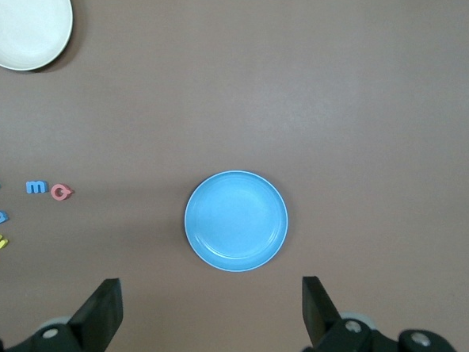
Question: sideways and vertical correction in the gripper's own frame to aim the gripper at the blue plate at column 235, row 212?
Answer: right by 2.0 cm, down by 7.2 cm

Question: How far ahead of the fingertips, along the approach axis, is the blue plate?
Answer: 43.1 cm

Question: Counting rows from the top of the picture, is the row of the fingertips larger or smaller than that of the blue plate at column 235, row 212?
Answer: larger

